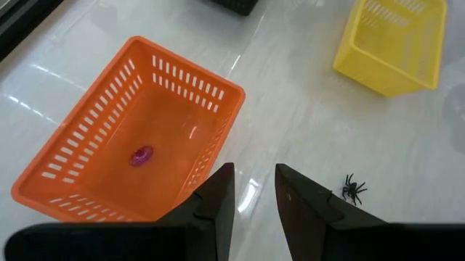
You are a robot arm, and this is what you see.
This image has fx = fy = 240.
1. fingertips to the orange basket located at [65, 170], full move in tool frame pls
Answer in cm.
14.0 cm left, 3.3 cm down and 6.2 cm forward.
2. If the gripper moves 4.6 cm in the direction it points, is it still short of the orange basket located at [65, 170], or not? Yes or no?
Yes.
